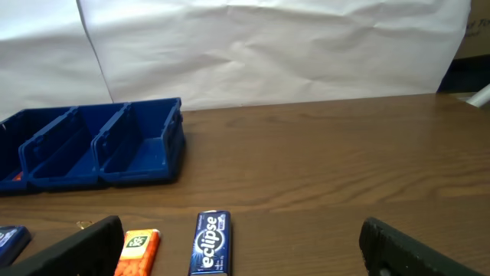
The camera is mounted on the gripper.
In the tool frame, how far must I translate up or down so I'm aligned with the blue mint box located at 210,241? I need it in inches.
Move 5.6 in down.
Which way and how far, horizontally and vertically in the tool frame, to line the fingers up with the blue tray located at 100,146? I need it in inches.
Shift 8.1 in left and 3.9 in down.
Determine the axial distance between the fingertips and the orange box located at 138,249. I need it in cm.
About 10.4 cm along the axis.
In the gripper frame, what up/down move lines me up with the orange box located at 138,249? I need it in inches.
It's 6.1 in down.
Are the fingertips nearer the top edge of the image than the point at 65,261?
Yes.
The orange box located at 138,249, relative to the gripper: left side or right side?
Left, that's it.
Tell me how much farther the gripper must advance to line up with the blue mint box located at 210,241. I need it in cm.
About 10.6 cm, forward only.
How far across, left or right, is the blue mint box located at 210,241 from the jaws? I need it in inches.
Something like 1.4 in left.
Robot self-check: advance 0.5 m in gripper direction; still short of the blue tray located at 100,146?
No
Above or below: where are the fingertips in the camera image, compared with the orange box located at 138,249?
In the camera image, the fingertips are above the orange box located at 138,249.
